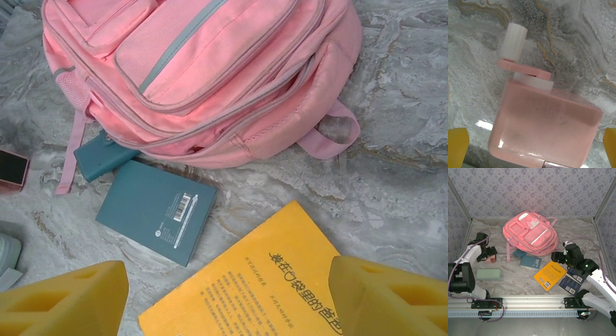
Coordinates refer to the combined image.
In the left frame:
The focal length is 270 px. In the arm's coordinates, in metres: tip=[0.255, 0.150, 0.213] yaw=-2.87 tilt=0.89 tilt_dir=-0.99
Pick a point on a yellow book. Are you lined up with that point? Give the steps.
Yellow book: at (280, 287)
Where the gripper would land if lowered vertically: (297, 275)
Offset right in the image ≈ -0.017 m
Offset up in the image ≈ -0.010 m
Image right, in the arm's axes = (cos(yaw), sin(yaw)) = (cos(-2.87), sin(-2.87)) = (-0.963, -0.268)
Image up, in the arm's axes = (-sin(yaw), cos(yaw)) = (0.268, -0.963)
Move = offset right · image right + offset up · image up = -0.017 · (-0.963, -0.268) + (-0.010) · (0.268, -0.963) = (0.014, 0.014) m
Target = tip + move = (0.255, 0.150) + (0.014, 0.014) = (0.269, 0.164) m
Distance to move = √(0.014² + 0.014²) = 0.01980 m
Lined up (within 0.02 m)? 0.01980 < 0.02, so yes
